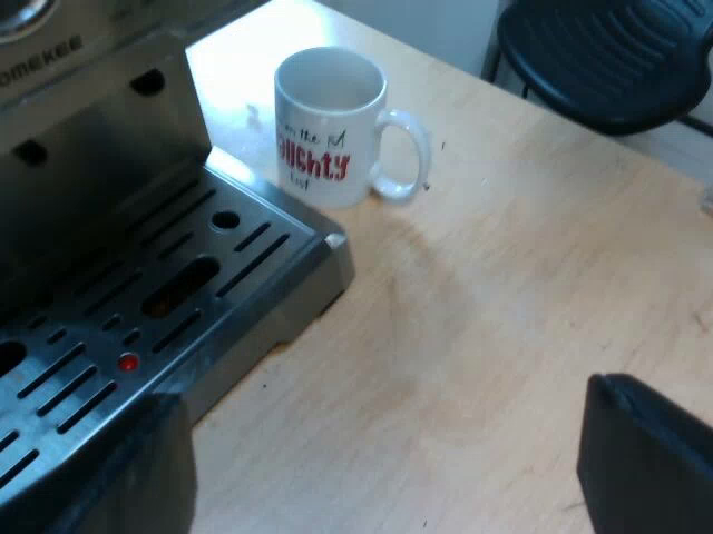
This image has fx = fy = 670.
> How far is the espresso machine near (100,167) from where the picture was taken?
I'd estimate 402 mm.
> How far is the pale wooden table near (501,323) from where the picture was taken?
I'd estimate 474 mm.
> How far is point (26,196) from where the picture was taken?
I'd estimate 367 mm.
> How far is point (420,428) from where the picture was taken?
I'd estimate 416 mm.
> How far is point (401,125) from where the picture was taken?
I'd estimate 480 mm.
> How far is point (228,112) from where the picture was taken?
I'd estimate 592 mm.
